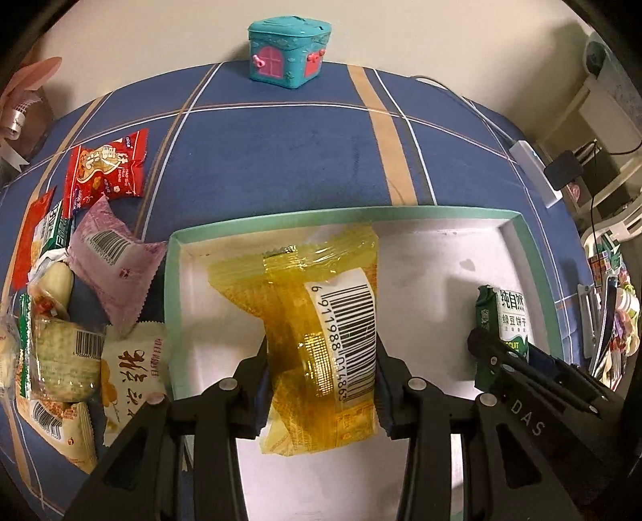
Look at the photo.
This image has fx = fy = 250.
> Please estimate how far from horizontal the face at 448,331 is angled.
0°
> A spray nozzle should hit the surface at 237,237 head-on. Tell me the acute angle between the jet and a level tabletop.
18°
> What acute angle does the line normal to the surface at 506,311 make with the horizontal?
86°
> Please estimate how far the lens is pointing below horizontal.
66°
